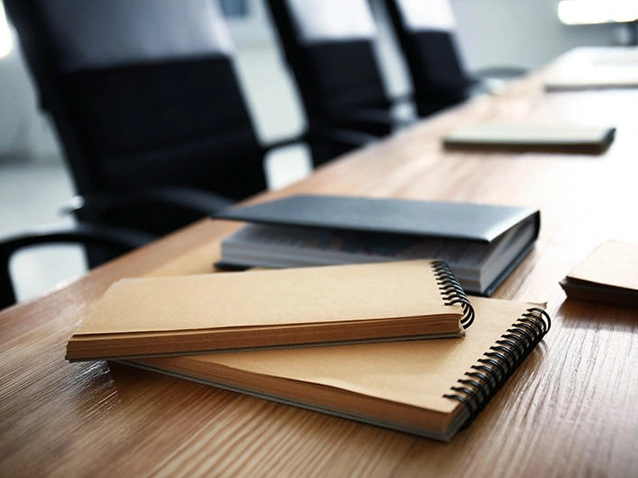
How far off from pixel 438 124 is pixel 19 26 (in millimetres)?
852

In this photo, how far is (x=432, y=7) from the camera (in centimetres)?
263

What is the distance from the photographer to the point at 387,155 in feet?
3.84

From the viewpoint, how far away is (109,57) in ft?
3.88

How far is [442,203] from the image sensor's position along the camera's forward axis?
0.66 meters

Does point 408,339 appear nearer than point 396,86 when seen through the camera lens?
Yes

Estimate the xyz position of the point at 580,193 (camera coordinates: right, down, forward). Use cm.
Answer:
(33, -6, 83)

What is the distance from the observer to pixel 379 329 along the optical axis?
1.44ft

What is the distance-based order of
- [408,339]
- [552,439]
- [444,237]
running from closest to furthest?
[552,439], [408,339], [444,237]

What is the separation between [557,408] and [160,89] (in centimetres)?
106

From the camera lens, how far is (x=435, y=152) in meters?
1.14

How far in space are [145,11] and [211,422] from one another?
3.49ft

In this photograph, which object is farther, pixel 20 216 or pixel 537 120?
pixel 20 216

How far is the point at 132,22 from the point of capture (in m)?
1.24

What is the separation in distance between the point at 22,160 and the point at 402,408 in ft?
16.9

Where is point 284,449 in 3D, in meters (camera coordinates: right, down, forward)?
(-0.02, 0.12, 0.37)

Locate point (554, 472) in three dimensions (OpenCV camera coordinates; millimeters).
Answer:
(120, 119, 340)

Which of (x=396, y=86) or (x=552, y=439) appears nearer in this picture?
(x=552, y=439)

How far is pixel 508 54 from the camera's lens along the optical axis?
15.1 feet

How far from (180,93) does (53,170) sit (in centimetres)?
371

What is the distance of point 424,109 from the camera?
2.37m

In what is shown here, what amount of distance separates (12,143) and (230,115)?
415cm

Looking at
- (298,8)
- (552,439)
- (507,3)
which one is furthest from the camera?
(507,3)
